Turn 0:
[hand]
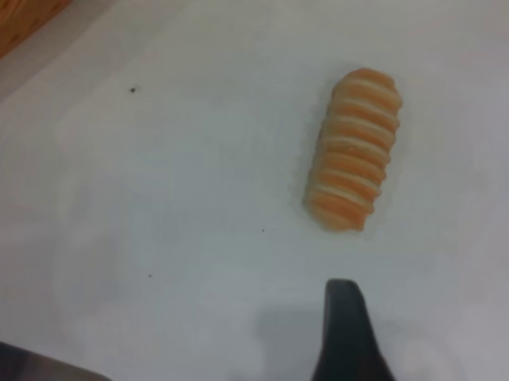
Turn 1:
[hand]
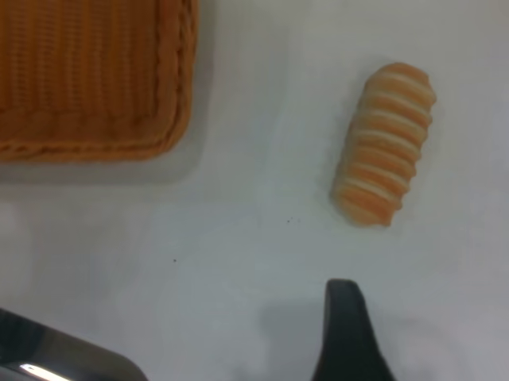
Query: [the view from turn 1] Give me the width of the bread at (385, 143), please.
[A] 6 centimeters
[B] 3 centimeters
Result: [A]
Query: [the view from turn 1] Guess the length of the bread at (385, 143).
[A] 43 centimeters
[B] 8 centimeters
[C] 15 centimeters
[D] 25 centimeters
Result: [C]
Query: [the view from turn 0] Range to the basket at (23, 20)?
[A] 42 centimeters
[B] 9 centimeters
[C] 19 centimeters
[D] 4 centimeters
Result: [A]
